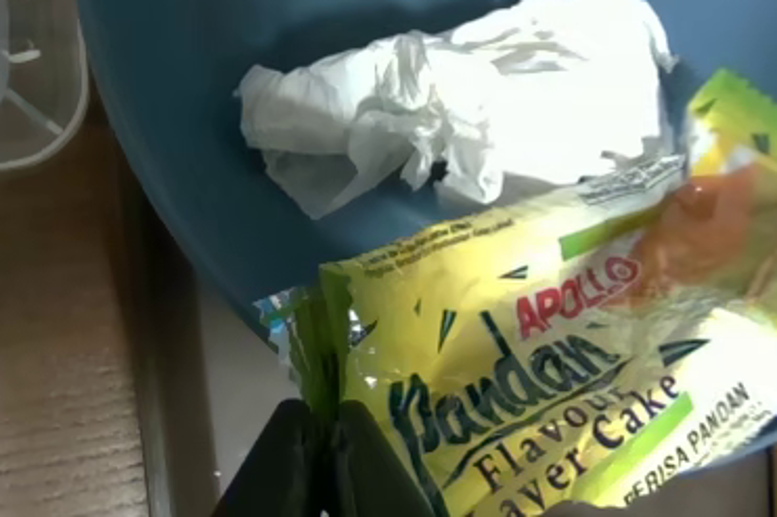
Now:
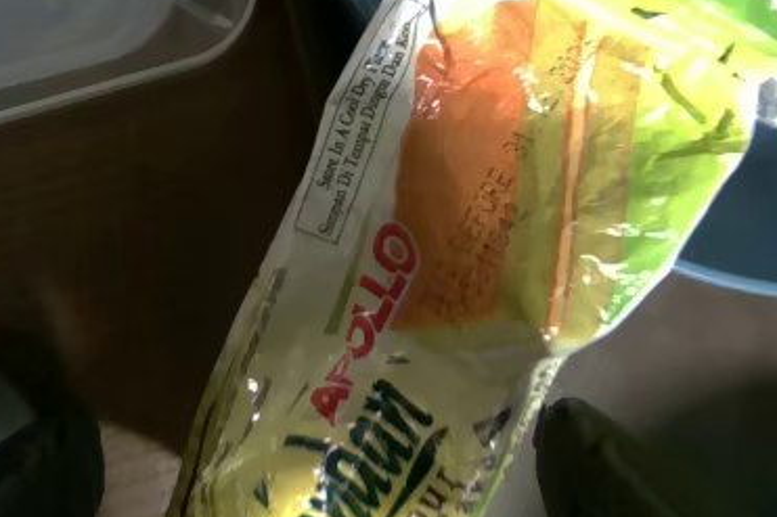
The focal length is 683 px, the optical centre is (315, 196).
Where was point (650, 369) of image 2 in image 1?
hidden
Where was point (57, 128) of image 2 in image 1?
out of view
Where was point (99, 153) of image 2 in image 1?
out of view
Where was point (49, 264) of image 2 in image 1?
out of view
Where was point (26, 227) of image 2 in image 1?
out of view
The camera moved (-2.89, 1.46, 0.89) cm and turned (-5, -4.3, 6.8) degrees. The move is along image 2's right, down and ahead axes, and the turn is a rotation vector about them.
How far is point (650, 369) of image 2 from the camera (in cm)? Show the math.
Same point in image 1: hidden, so can't triangulate
Estimated depth ≈ 16.0 cm
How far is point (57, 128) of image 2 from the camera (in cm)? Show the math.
Same point in image 1: out of view, so can't triangulate
Estimated depth ≈ 13.9 cm
